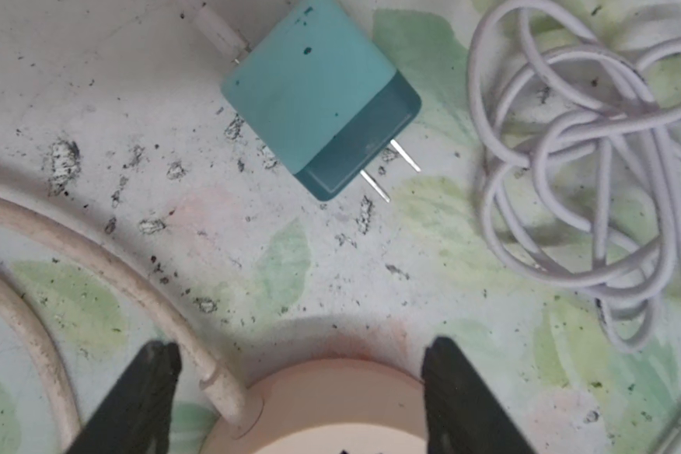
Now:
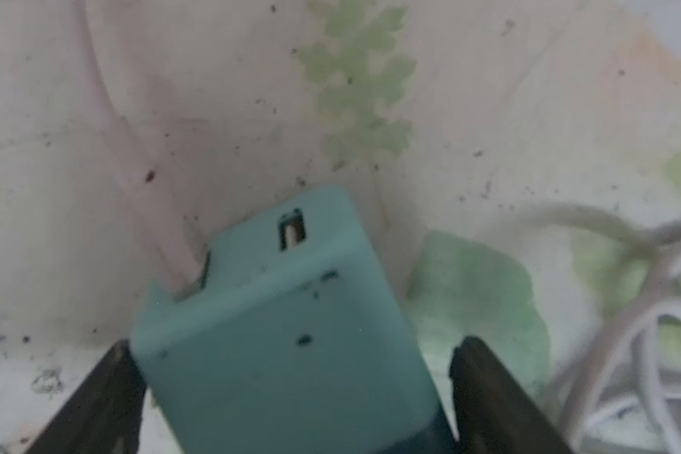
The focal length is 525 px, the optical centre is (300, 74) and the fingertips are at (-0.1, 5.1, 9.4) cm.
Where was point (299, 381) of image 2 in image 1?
[312, 74]
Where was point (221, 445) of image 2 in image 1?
[282, 126]
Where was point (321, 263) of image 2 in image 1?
[303, 8]
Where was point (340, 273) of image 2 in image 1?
[314, 7]
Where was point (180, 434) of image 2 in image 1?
[257, 128]
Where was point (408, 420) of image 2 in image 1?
[380, 79]
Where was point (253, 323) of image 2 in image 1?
[277, 49]
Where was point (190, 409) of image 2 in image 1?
[260, 109]
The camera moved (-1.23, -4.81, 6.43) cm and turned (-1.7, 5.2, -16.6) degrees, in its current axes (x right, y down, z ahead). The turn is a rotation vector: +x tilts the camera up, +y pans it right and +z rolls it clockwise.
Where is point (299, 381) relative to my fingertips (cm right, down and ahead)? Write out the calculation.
In image 1: (312, 74)
Lens distortion: small
Corrected for the turn = (312, 74) rotated by (1.7, -5.2, 16.6) degrees = (267, 55)
Parallax in y = 55 − 381 = -326 px
Pixels from centre = 55 − 74 = -19 px
Depth = (focal length × move down − pixels from centre × move ahead) / parallax = (525 × (-4.81) − (-19) × 6.43) / (-326) = (-2525.25 − (-122.17)) / (-326) = -2403.08 / (-326) = 7.4 cm
Right of the camera ≈ 0.0 cm
Down from the camera ≈ 4.1 cm
Offset = (right, down, depth) − fingertips = (0.0, 4.1, 7.4) − (-0.1, 5.1, 9.4) = (0.1, -1.0, -2.0) cm
Between the fingers? no
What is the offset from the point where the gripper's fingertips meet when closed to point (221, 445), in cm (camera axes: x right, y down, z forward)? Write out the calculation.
In image 1: (282, 126)
Lens distortion: small
Corrected for the turn = (282, 126) rotated by (1.7, -5.2, 16.6) degrees = (223, 97)
Parallax in y = 97 − 445 = -348 px
Pixels from centre = 97 − 74 = 23 px
Depth = (focal length × move down − pixels from centre × move ahead) / parallax = (525 × (-4.81) − 23 × 6.43) / (-348) = (-2525.25 − 147.89) / (-348) = -2673.14 / (-348) = 7.7 cm
Right of the camera ≈ -1.2 cm
Down from the camera ≈ 5.1 cm
Offset = (right, down, depth) − fingertips = (-1.2, 5.1, 7.7) − (-0.1, 5.1, 9.4) = (-1.1, 0.0, -1.7) cm
Between the fingers? yes
